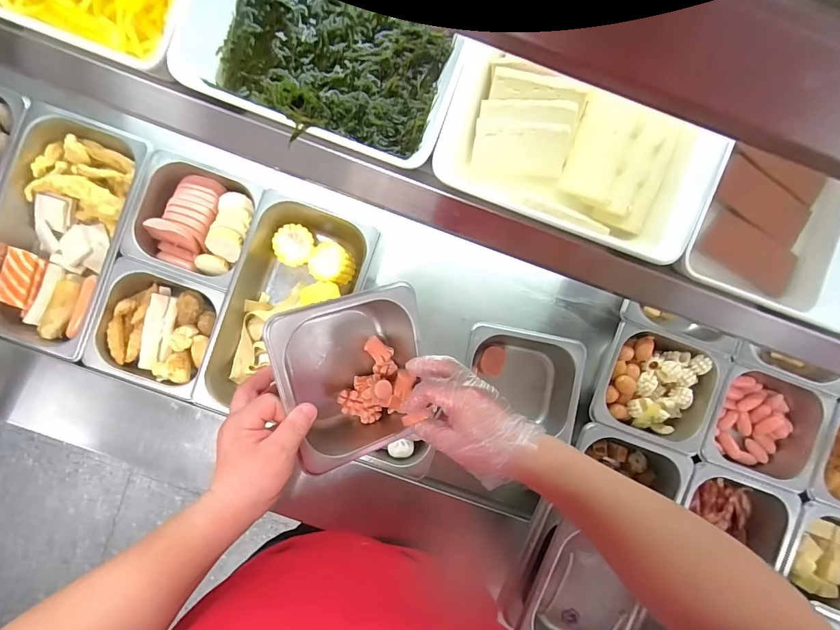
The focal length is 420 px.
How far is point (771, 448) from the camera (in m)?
0.609
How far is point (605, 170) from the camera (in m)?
0.309
